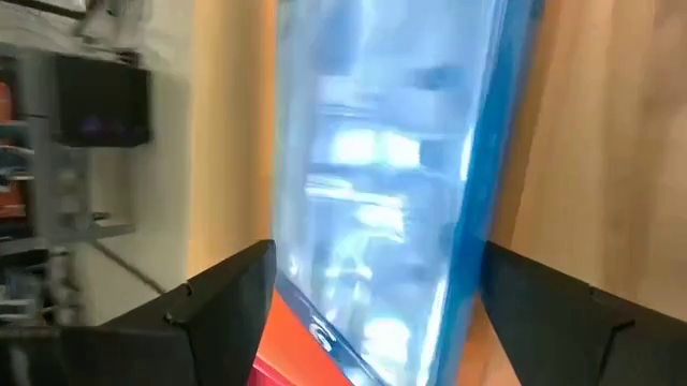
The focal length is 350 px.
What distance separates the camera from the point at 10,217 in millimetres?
2166

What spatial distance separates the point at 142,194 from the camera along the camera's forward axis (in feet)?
8.01

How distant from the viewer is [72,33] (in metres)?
2.81

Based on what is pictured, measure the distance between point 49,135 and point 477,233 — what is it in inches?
103.67

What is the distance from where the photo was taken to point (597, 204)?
0.14 metres

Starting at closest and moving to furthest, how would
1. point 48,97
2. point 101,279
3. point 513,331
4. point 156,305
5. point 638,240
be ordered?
1. point 156,305
2. point 513,331
3. point 638,240
4. point 48,97
5. point 101,279

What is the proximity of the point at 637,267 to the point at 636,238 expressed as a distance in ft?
0.04

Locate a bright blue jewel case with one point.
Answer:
(375, 161)

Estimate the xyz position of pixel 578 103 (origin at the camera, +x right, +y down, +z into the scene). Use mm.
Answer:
(96, -38, 143)

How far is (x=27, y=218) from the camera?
2.23 meters

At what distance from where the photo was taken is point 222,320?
0.07 meters

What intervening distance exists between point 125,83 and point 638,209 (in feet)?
8.49

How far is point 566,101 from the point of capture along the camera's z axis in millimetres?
145

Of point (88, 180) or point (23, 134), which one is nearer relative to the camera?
point (23, 134)

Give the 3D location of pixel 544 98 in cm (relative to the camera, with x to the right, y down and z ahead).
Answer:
(8.6, -4.3, 15.0)

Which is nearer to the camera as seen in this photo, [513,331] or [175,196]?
[513,331]

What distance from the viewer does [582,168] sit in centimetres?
14.4

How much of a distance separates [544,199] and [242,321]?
137 mm
